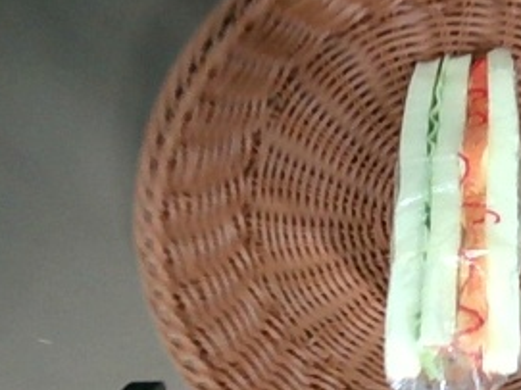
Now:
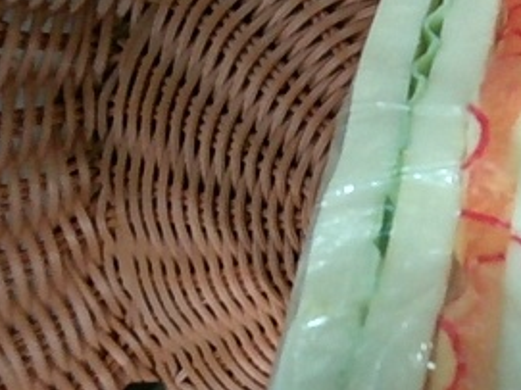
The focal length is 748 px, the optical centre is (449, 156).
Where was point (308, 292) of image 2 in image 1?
[397, 249]
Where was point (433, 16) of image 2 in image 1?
[433, 110]
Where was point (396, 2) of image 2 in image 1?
[414, 106]
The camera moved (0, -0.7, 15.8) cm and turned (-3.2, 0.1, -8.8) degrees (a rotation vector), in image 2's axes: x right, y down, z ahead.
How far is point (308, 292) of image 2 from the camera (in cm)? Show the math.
Same point in image 1: (397, 249)
Lens distortion: small
Without the rotation = (397, 249) rotated by (3.2, -0.1, 8.8) degrees = (386, 198)
Disparity in y = 198 - 292 = -94 px
Pixels from centre = 198 - 156 = 42 px
Depth = (focal length * move down - pixels from centre * move ahead) / disparity = (748 * (-0.7) - 42 * 15.8) / (-94) = (-523.6 - 663.6) / (-94) = -1187.2 / (-94) = 12.6 cm
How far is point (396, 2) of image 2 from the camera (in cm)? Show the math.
Same point in image 1: (414, 106)
Lens distortion: small
Without the rotation = (414, 106) rotated by (3.2, -0.1, 8.8) degrees = (424, 59)
Disparity in y = 59 - 2 = 57 px
Pixels from centre = 59 - 156 = -97 px
Depth = (focal length * move down - pixels from centre * move ahead) / disparity = (748 * (-0.7) - (-97) * 15.8) / 57 = (-523.6 - (-1532.6)) / 57 = 1009 / 57 = 17.7 cm
